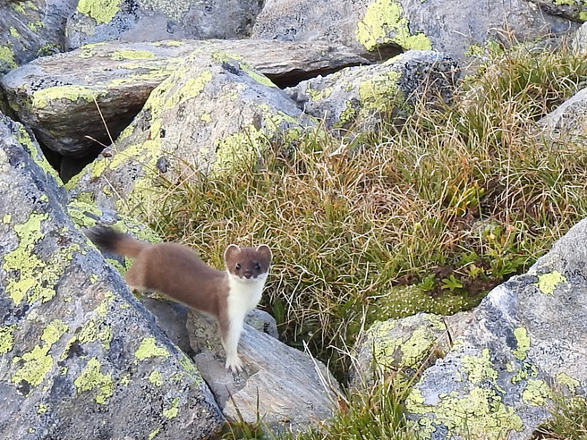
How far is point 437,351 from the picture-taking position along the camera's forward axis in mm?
6350

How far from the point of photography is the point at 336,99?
27.2 feet

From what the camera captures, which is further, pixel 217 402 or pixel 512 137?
pixel 512 137

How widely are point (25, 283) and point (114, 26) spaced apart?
4.25m

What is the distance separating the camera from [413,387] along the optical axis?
6089 millimetres

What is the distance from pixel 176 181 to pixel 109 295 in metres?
2.09

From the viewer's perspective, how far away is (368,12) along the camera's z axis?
935cm

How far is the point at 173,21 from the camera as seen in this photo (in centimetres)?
988

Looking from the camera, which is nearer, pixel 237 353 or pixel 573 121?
pixel 237 353

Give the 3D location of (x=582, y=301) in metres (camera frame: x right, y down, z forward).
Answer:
(1.46, 0.42, 6.23)

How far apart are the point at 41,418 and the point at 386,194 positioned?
8.49ft

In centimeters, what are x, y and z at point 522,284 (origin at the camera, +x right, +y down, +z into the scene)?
(118, 34, 632)

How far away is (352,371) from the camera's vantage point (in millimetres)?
6568

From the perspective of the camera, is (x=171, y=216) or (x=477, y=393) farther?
(x=171, y=216)

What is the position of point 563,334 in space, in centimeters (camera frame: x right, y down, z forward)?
(135, 57, 615)

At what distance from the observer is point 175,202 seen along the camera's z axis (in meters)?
7.85

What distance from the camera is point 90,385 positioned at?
5818 millimetres

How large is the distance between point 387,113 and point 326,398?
244 cm

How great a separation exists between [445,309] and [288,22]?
3631 mm

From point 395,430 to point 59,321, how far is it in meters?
1.71

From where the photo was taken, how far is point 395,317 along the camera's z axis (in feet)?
22.1

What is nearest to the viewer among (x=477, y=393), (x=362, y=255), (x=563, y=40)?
(x=477, y=393)

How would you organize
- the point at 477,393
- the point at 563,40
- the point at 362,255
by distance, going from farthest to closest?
the point at 563,40 > the point at 362,255 > the point at 477,393
